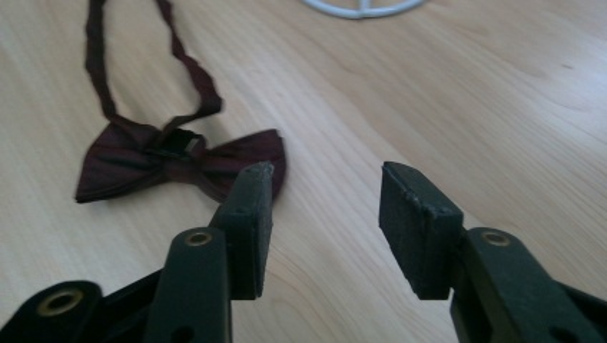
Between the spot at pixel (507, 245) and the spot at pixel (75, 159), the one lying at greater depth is the spot at pixel (75, 159).
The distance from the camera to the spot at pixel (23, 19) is 23 centimetres.
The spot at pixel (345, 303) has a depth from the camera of 16 centimetres.
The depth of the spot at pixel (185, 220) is 18 centimetres.
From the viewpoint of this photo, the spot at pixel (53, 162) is 19 centimetres away.
